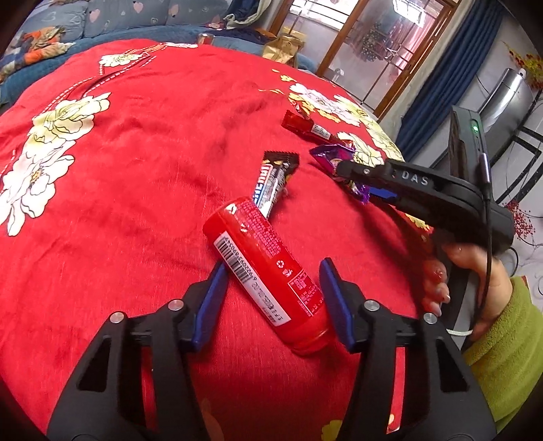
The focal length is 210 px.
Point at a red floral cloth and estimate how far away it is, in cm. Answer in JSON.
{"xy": [100, 227], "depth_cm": 10.0}
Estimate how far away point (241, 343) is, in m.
0.096
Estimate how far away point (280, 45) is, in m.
0.705
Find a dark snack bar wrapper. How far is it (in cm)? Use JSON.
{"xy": [278, 166], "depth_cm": 15.3}
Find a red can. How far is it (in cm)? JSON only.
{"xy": [283, 291], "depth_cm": 9.9}
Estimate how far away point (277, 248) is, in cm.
10.7
